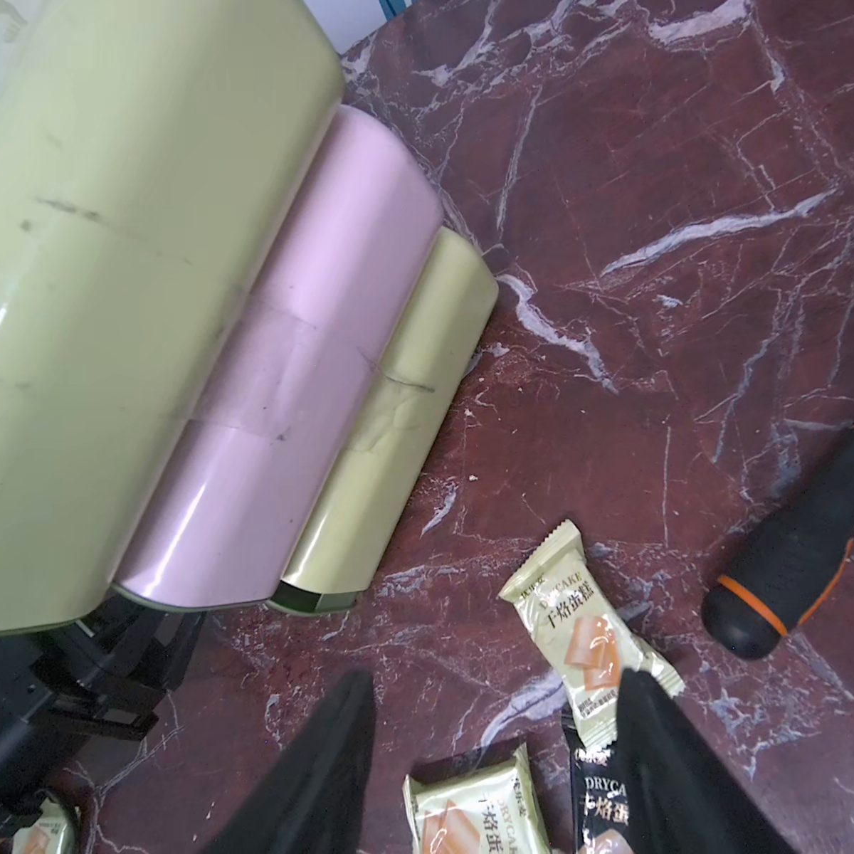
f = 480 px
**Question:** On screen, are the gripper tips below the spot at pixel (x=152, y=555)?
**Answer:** yes

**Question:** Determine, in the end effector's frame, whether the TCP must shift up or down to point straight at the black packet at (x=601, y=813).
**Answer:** down

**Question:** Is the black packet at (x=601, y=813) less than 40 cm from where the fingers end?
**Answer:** yes

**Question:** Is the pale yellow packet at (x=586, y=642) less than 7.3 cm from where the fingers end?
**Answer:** no

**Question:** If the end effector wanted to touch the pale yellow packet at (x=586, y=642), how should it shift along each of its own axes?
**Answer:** 4.5 cm to the right, then 10.9 cm down, then 10.4 cm forward

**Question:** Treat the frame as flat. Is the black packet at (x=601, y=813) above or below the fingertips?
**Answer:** below

